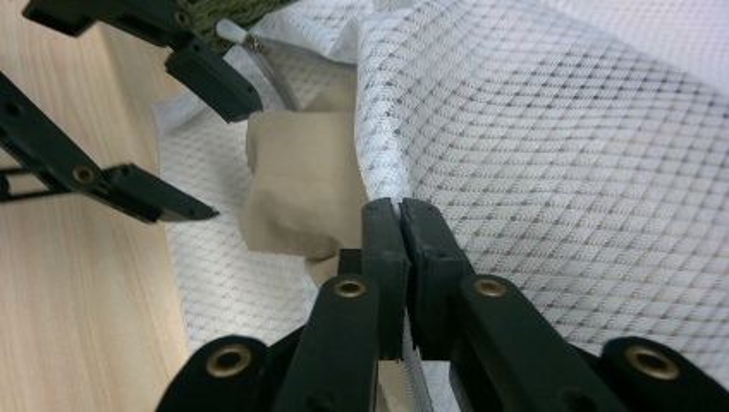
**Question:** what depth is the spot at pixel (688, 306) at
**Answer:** About 15.4 cm.

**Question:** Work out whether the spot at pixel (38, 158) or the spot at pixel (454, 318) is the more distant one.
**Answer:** The spot at pixel (38, 158).

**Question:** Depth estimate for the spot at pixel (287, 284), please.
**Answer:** About 20.1 cm.

